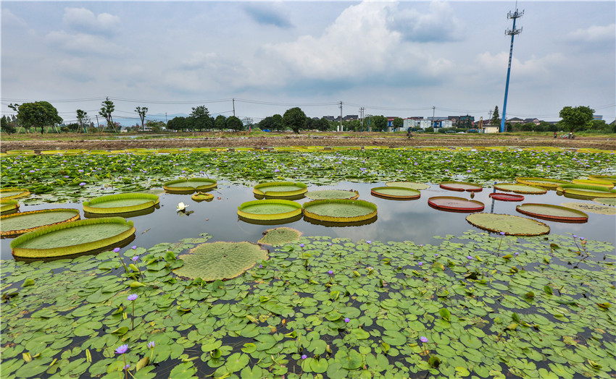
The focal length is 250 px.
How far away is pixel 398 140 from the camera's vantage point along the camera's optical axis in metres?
32.1

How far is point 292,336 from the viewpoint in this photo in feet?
7.64

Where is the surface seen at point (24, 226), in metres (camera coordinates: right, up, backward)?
(-5.28, -0.69, -4.68)

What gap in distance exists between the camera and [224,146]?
24.7 metres

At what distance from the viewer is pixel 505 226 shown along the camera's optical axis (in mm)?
4941

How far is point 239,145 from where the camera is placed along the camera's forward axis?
25328mm

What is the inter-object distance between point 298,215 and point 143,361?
13.0ft

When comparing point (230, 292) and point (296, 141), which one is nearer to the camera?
point (230, 292)

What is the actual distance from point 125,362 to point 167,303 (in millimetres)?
827

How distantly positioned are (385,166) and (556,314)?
1018 centimetres

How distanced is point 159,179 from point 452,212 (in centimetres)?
960

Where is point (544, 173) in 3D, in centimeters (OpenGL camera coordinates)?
(981, 65, -1045)

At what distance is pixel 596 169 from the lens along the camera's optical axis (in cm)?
1157

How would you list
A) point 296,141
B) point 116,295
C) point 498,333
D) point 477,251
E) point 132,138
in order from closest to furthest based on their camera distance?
point 498,333, point 116,295, point 477,251, point 296,141, point 132,138

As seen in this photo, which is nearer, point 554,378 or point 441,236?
point 554,378

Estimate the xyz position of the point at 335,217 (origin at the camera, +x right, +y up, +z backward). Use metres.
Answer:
(0.58, -0.58, -5.28)

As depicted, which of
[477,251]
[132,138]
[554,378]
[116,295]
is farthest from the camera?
[132,138]

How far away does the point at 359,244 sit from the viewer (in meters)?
4.38

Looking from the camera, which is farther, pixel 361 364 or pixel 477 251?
pixel 477 251

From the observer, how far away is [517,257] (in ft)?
12.5

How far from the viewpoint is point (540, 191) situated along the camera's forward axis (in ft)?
25.2

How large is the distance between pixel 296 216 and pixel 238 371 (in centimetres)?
380

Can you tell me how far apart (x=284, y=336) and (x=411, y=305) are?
1.45 metres
